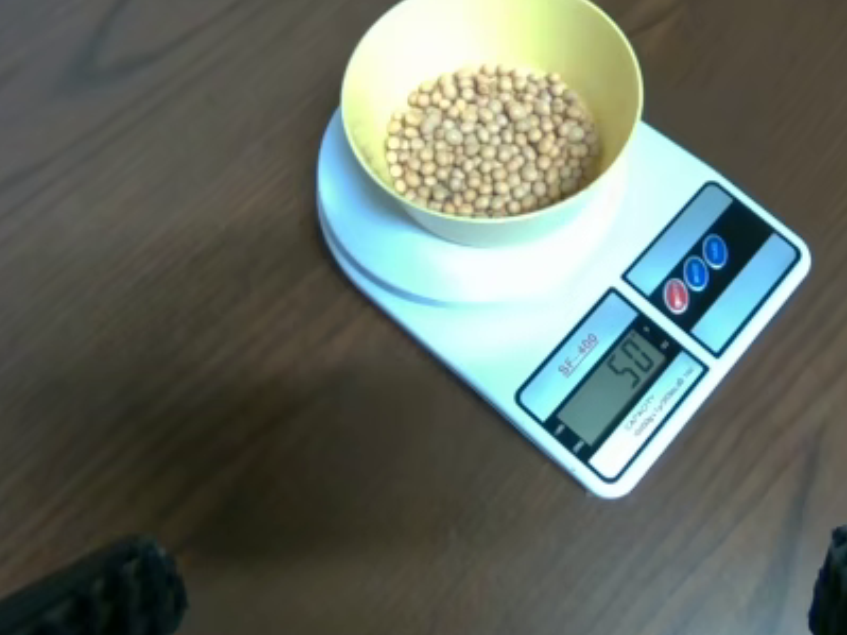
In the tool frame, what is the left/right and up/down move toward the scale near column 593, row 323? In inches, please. right 1.6 and down 2.2
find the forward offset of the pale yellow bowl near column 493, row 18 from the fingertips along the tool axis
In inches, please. 10.3
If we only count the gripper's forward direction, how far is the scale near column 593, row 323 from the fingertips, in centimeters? 20.1
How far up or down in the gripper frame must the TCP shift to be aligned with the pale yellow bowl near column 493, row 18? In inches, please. up 2.5
